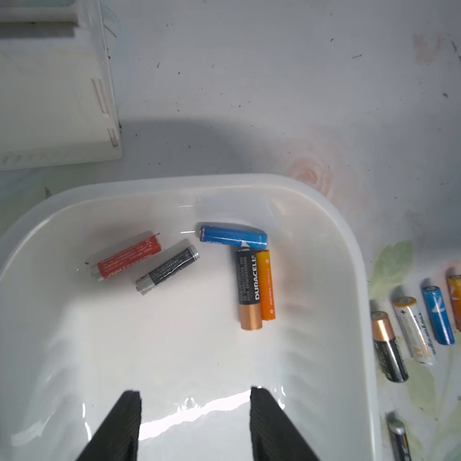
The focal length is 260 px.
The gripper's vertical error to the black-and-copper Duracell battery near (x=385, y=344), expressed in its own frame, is 57 mm down.
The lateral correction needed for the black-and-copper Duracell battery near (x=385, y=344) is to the right.
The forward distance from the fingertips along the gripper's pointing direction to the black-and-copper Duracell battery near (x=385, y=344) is 73 mm.
